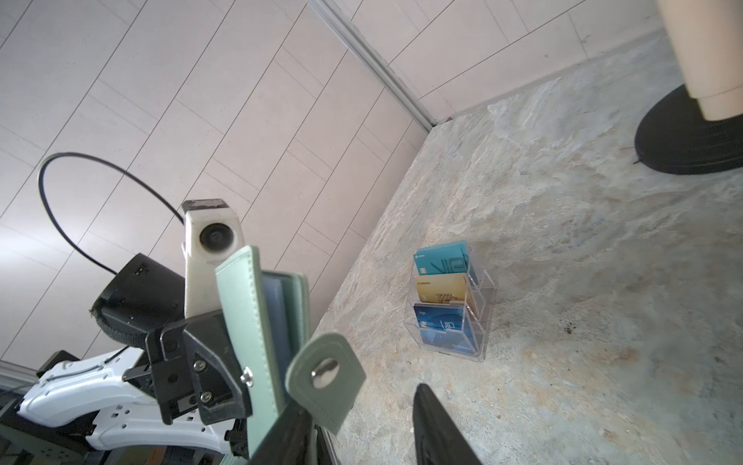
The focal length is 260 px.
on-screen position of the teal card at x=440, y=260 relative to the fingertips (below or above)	Above.
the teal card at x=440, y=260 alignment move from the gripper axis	Right by 12.0 cm / down by 9.0 cm.
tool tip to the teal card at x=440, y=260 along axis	25.9 cm.
